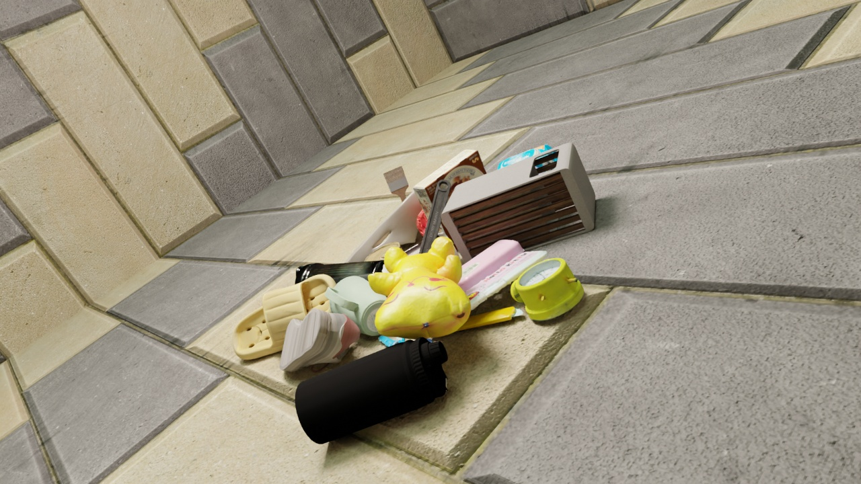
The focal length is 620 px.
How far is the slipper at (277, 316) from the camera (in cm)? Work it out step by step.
Edge pixels: (236, 354), (328, 275)
Physical size across the line of sight ≈ 22.4 cm
Size in pixels = sqrt((328 - 236)^2 + (354 - 275)^2) = 121 px
Depth = focal length * physical size / size in pixels = 620 * 22.4 / 121 = 114.8 cm
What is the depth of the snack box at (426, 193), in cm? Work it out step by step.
Edge pixels: (416, 225), (482, 161)
Physical size across the line of sight ≈ 17.5 cm
Size in pixels = sqrt((482 - 416)^2 + (225 - 161)^2) = 92 px
Depth = focal length * physical size / size in pixels = 620 * 17.5 / 92 = 117.9 cm
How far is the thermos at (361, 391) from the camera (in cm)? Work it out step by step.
Edge pixels: (297, 416), (448, 357)
Physical size across the line of sight ≈ 20.7 cm
Size in pixels = sqrt((448 - 297)^2 + (416 - 357)^2) = 162 px
Depth = focal length * physical size / size in pixels = 620 * 20.7 / 162 = 79.2 cm
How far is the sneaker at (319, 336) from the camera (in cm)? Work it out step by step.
Edge pixels: (282, 349), (360, 332)
Physical size across the line of sight ≈ 13.2 cm
Size in pixels = sqrt((360 - 282)^2 + (349 - 332)^2) = 80 px
Depth = focal length * physical size / size in pixels = 620 * 13.2 / 80 = 102.3 cm
